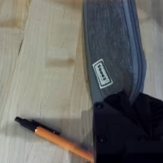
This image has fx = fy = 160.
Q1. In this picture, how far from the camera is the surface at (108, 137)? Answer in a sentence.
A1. I'd estimate 10.7cm.

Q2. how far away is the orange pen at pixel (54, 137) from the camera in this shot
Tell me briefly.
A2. Maybe 22.3cm.

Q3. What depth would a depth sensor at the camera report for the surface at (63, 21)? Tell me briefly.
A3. Roughly 29.5cm.

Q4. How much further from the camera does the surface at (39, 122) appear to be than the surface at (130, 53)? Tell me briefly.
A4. Something like 4.1cm.

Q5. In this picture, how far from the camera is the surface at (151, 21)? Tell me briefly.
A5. Somewhere near 31.1cm.

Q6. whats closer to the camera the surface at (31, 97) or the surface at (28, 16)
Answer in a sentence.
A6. The surface at (31, 97) is nearer the lens.

